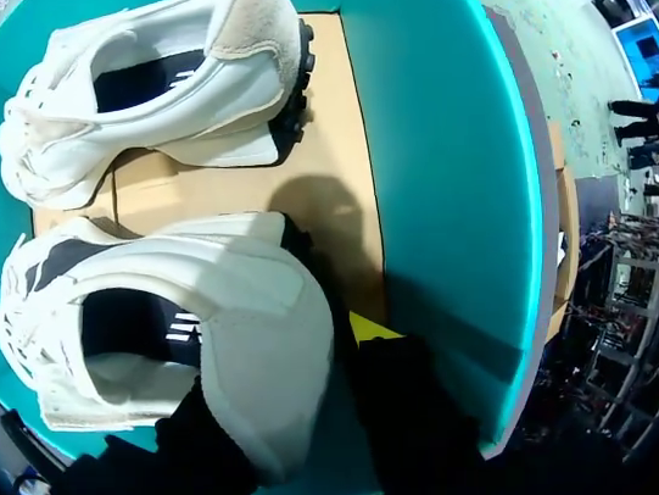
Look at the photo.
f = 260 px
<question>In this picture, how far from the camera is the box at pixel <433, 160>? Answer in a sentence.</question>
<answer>Its depth is about 4.1 in.</answer>
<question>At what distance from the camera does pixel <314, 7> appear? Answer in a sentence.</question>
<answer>It's about 5.8 in away.</answer>
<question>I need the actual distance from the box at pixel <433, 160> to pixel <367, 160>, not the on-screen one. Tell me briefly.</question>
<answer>Around 3.3 in.</answer>
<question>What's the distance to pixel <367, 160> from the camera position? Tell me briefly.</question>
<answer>About 7.2 in from the camera.</answer>
